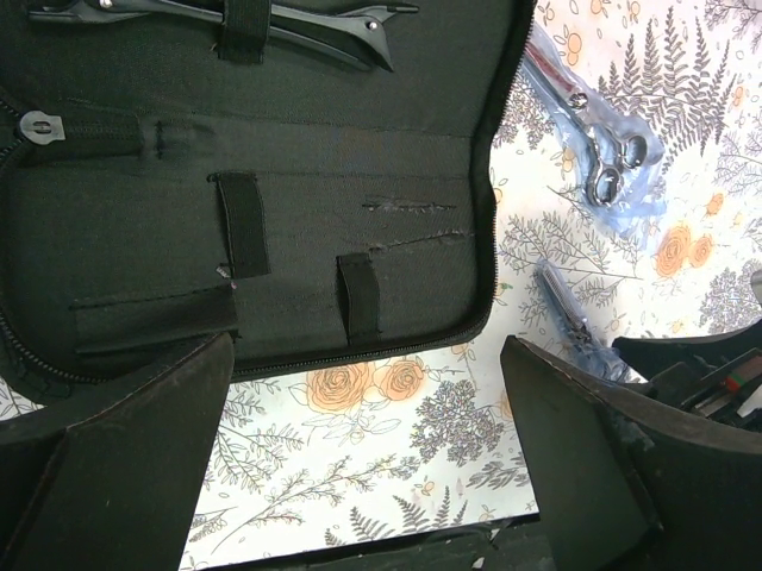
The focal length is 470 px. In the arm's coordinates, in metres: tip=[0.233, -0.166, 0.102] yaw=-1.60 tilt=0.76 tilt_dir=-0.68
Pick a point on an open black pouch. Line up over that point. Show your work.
Open black pouch: at (297, 202)
Spot straight below the gripper: (295, 294)
Error right in the picture ≈ 0.005 m
Error up in the picture ≈ 0.038 m
Picture right, in the arm's axes = (cos(yaw), sin(yaw)) = (cos(-1.60), sin(-1.60)) = (-0.029, -1.000)
Picture up, in the arm's axes = (-sin(yaw), cos(yaw)) = (1.000, -0.029)
Move = error right · picture right + error up · picture up = 0.005 · (-0.029, -1.000) + 0.038 · (1.000, -0.029) = (0.038, -0.006) m
New position = tip + move = (0.233, -0.166) + (0.038, -0.006) = (0.271, -0.172) m
Distance to move = √(0.038² + (-0.006)²) = 0.038 m
Lined up to begin with (within 0.02 m)? 0.038 ≥ 0.02, so no
